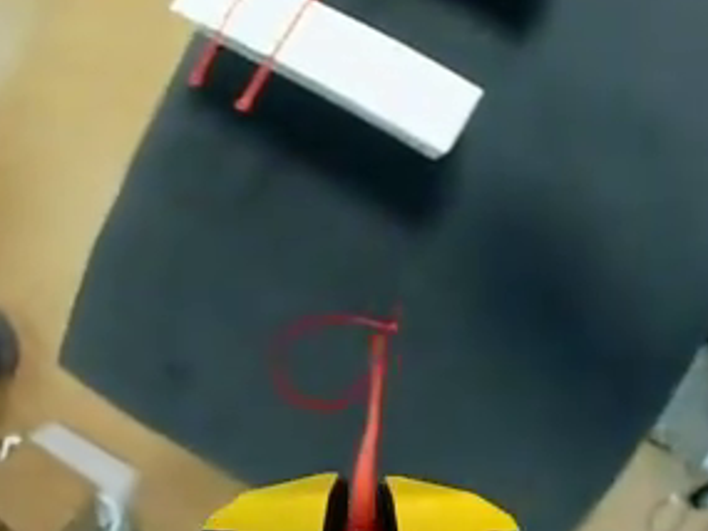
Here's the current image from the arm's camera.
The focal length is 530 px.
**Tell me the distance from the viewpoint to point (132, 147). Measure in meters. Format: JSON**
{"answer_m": 1.332}

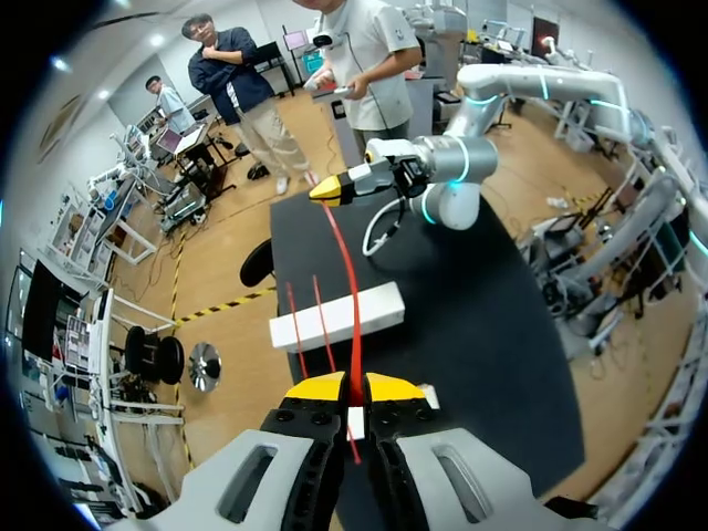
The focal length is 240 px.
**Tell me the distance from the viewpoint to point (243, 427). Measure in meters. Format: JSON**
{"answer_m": 1.150}

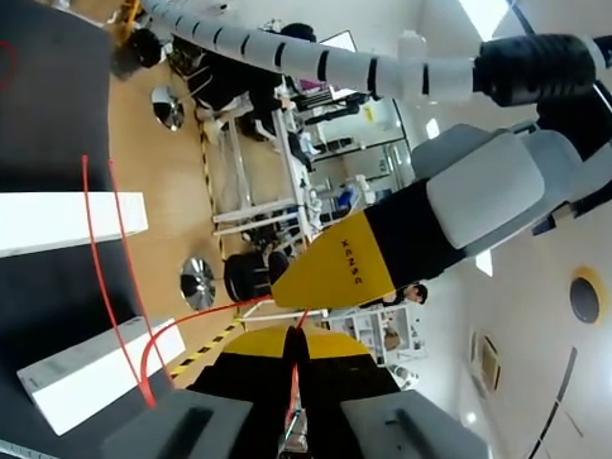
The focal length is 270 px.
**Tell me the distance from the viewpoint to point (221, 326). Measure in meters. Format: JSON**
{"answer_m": 1.849}

